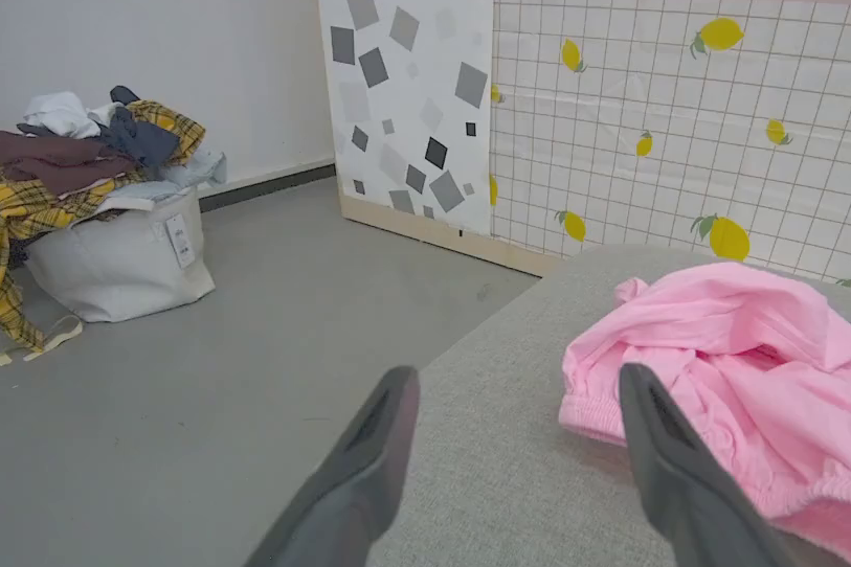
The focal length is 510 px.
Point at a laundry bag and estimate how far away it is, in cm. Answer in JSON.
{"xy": [120, 267], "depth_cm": 102.9}
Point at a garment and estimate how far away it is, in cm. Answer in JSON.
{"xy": [847, 448], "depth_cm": 22.7}
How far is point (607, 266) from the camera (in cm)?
53.9
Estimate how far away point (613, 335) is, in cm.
29.8
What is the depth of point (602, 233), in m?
1.12
